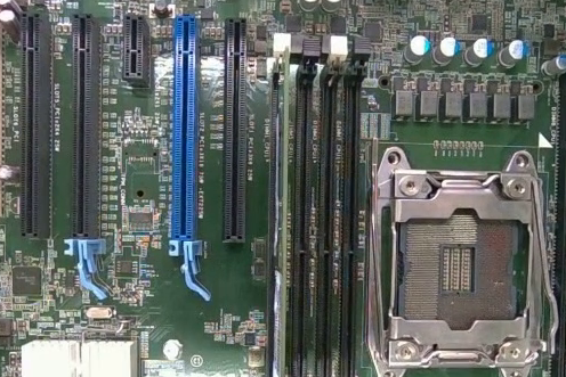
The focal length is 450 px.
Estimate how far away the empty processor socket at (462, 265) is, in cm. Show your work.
Actual size ≈ 8.3 cm
Edges: (462, 172), (462, 367)
Apparent size = 367 − 172 = 195 px
Distance from the camera = focal length × actual size / apparent size = 450 × 8.3 / 195 = 19.2 cm
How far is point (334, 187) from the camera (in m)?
0.190
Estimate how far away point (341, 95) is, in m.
0.188
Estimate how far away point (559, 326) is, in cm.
19.2
